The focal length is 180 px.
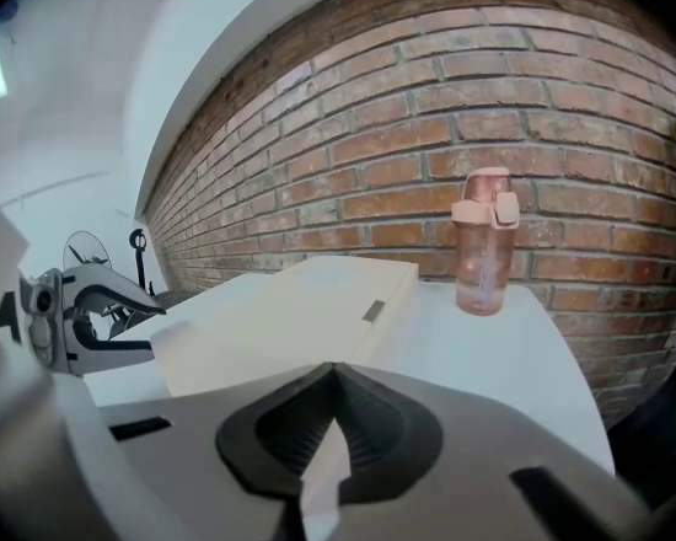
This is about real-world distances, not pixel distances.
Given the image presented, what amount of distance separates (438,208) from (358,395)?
0.319 meters

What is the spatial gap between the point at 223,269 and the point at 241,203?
36.6cm

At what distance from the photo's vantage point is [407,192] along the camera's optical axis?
0.309 metres

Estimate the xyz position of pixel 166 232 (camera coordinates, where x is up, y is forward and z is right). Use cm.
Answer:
(30.2, 113.3, -135.6)

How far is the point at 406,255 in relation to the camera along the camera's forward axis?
1.147ft

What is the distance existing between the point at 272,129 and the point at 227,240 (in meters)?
0.442

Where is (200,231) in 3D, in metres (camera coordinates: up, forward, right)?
(0.190, 0.765, -0.664)

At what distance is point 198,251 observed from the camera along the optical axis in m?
0.848

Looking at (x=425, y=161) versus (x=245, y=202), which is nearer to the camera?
(x=425, y=161)

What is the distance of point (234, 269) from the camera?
0.700 m

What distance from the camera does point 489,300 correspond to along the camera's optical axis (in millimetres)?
204

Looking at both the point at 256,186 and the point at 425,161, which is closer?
the point at 425,161

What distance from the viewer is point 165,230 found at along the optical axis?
1137mm

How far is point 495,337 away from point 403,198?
0.263 metres

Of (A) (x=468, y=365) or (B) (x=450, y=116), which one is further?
(B) (x=450, y=116)

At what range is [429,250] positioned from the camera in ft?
1.068

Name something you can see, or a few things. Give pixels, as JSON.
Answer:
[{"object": "folder", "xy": [283, 321]}]

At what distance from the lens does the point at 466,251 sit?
0.697 feet
